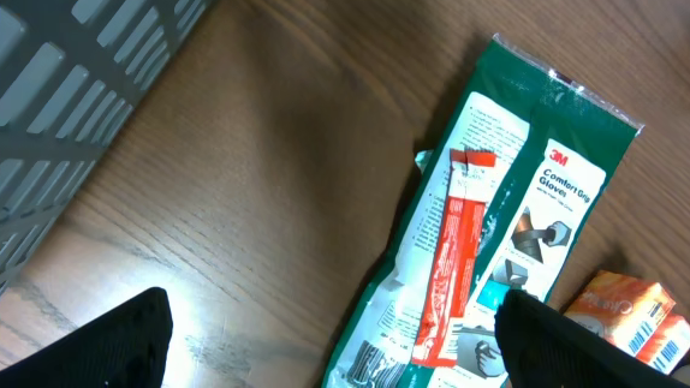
Treating the picture as a map oriented with south at the top, which is further south: the packet @ (666, 347) or the package @ (529, 118)?
the package

Pulling a string tight with the package @ (529, 118) as the anchor and the packet @ (666, 347) as the far end, which way does it stretch in the image, right or left?
right

Which horizontal direction in the camera image points from the package @ (529, 118) toward the packet @ (666, 347): left or right?
right

